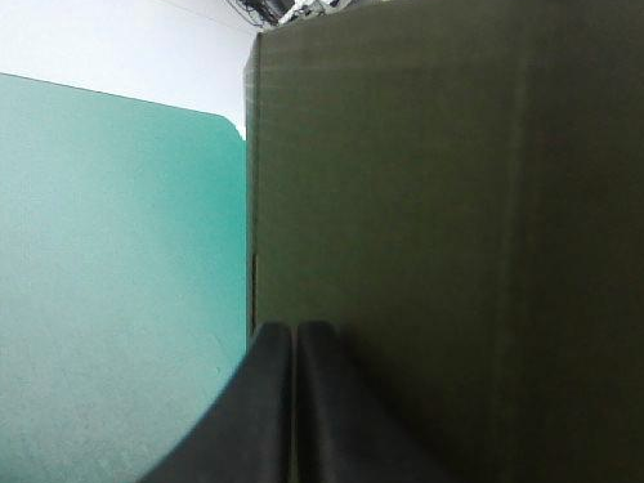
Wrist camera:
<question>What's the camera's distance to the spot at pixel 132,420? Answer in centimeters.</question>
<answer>Close to 52.8 centimeters.</answer>
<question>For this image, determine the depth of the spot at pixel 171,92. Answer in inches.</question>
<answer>About 99.5 inches.</answer>
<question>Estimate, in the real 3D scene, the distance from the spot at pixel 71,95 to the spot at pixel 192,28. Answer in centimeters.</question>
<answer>Around 248.5 centimeters, point to point.</answer>
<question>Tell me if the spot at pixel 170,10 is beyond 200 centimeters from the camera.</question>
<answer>yes</answer>
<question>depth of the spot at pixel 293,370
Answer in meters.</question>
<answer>It's roughly 0.104 meters from the lens.</answer>
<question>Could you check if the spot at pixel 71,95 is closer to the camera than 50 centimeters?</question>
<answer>no</answer>
